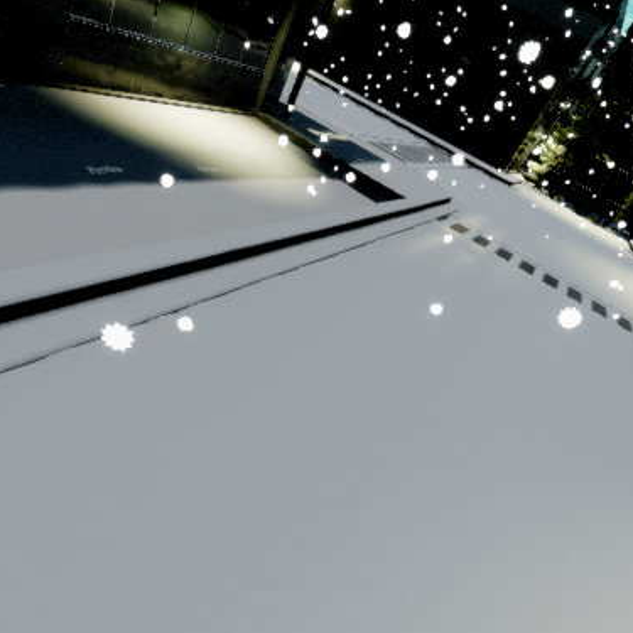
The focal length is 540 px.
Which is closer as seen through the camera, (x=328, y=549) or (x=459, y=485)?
(x=328, y=549)

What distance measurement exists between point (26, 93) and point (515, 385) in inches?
344

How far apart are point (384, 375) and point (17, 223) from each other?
14.5 ft

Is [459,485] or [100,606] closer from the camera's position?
[100,606]

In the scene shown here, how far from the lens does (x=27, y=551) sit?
8.50 ft

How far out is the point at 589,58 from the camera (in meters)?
41.8

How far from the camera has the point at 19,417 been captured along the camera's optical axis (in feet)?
11.0

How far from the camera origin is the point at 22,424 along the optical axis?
10.9 ft

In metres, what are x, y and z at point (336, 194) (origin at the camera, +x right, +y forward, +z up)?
(0.42, 13.93, 2.85)

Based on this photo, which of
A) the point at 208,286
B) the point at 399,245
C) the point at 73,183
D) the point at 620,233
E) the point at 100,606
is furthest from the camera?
the point at 620,233

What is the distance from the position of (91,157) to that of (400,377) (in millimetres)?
5288

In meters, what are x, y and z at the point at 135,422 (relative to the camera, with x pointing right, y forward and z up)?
(-1.33, 3.78, -0.78)

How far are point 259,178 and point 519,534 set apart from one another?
28.4 ft

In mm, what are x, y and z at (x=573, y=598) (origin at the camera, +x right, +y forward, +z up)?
(2084, 4310, -2309)

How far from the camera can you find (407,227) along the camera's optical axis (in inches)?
512

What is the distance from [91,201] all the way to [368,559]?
5.74m

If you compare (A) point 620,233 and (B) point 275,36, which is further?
(A) point 620,233

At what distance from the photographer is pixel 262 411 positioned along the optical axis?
181 inches

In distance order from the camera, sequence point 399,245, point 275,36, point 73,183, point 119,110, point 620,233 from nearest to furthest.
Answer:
1. point 73,183
2. point 119,110
3. point 399,245
4. point 275,36
5. point 620,233

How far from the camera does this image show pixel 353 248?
32.6 ft

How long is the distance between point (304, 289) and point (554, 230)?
21135 mm

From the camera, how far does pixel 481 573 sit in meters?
4.09

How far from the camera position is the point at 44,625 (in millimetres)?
2303
